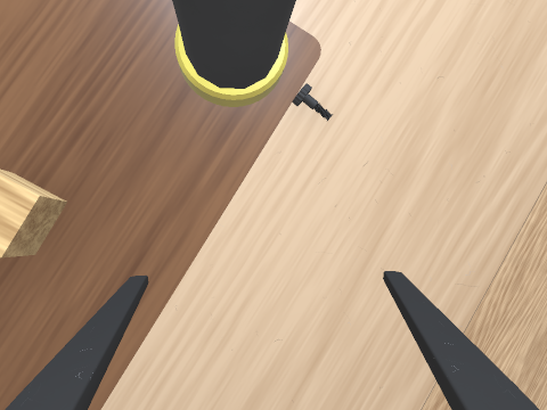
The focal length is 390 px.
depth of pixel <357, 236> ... 330 millimetres.
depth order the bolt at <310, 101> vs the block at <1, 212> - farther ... The bolt.
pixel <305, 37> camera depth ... 338 millimetres.
